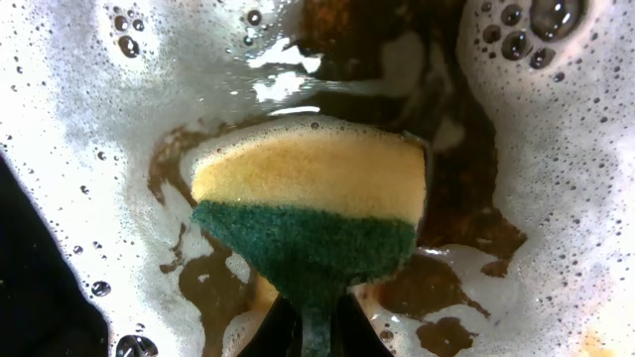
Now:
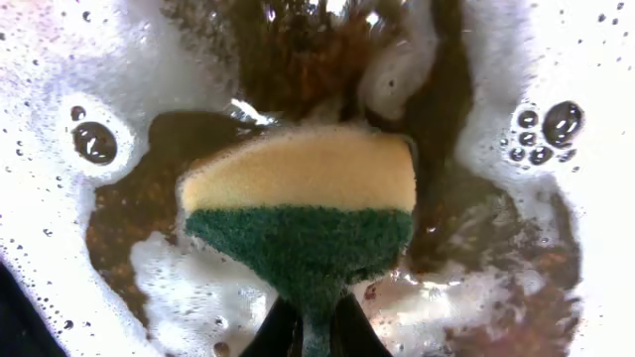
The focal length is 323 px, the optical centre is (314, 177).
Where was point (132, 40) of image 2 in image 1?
out of view
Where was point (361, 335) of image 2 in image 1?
on the gripper
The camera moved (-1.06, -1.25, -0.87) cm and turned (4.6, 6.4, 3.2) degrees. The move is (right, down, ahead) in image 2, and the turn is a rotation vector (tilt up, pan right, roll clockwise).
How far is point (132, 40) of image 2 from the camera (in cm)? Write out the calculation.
Same point in image 1: out of view, so can't triangulate
Depth: about 7.2 cm
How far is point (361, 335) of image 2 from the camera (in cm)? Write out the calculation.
Same point in image 1: it moves with the camera, so can't triangulate
Depth: about 6.0 cm
